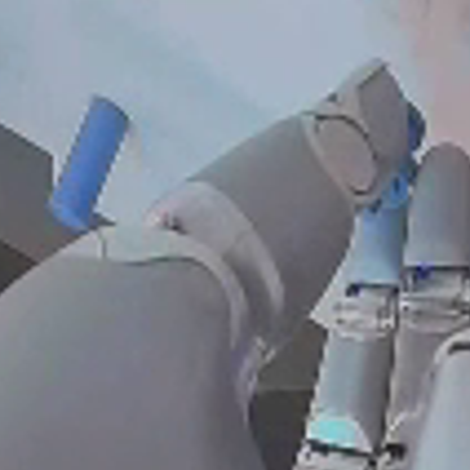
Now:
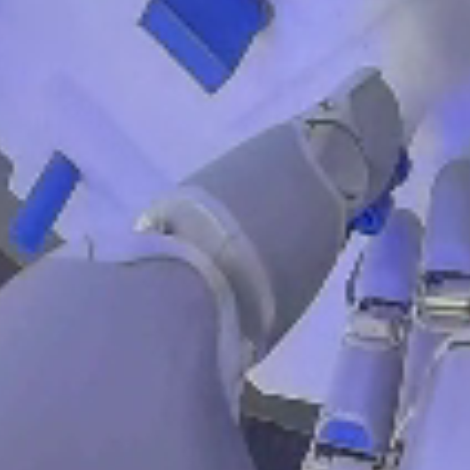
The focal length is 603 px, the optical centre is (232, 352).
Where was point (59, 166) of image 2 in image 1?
[101, 116]
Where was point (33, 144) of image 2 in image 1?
[66, 105]
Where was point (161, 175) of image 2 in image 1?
[226, 83]
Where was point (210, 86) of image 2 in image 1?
out of view
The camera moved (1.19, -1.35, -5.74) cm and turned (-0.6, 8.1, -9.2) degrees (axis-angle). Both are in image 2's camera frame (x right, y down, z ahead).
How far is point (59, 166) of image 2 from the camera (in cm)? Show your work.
Same point in image 1: (101, 116)
Lens distortion: too large to triangulate
Depth ≈ 25.6 cm
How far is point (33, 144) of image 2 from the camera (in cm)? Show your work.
Same point in image 1: (66, 105)
Lens distortion: too large to triangulate
Depth ≈ 29.7 cm
